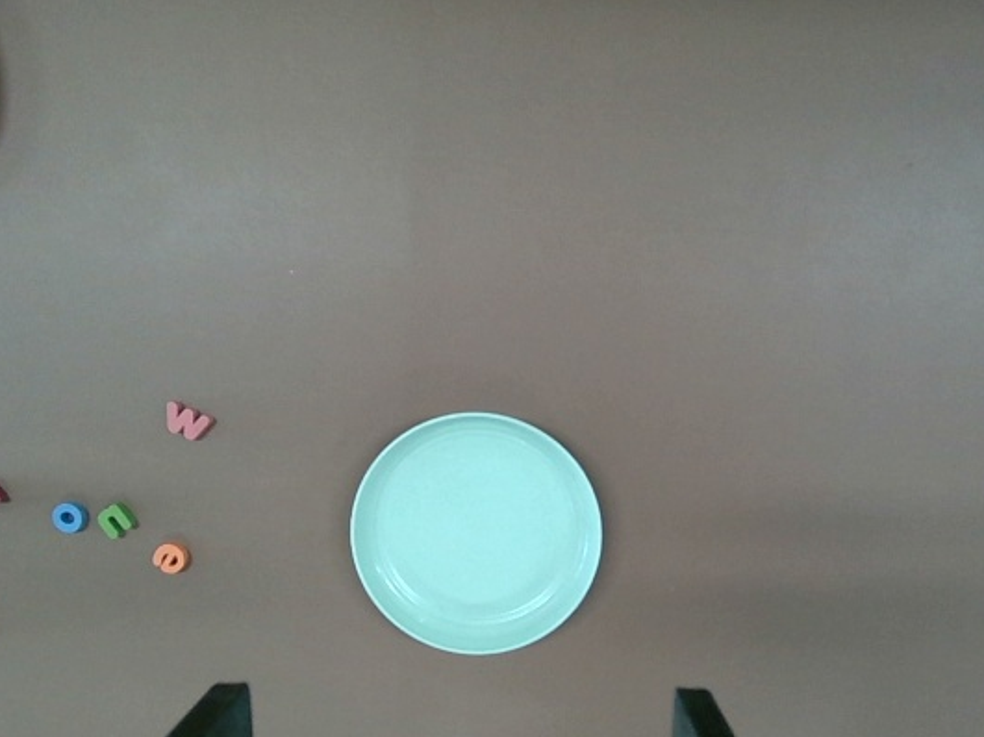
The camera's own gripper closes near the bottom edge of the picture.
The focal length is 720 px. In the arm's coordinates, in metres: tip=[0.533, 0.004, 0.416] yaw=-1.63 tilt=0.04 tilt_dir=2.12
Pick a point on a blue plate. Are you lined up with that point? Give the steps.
Blue plate: at (477, 519)
Going straight down, the gripper lands at: (513, 447)
Gap right in the image ≈ -0.031 m
Gap up in the image ≈ -0.060 m
Image right, in the arm's axes = (cos(yaw), sin(yaw)) = (cos(-1.63), sin(-1.63)) = (-0.059, -0.998)
Image up, in the arm's axes = (-sin(yaw), cos(yaw)) = (0.998, -0.059)
Move = gap right * image right + gap up * image up = -0.031 * (-0.059, -0.998) + (-0.060) * (0.998, -0.059) = (-0.058, 0.034) m
New position = tip + move = (0.533, 0.004) + (-0.058, 0.034) = (0.475, 0.038) m
Distance to move = sqrt((-0.058)^2 + 0.034^2) = 0.067 m
Lined up (within 0.02 m)? 0.067 >= 0.02, so no
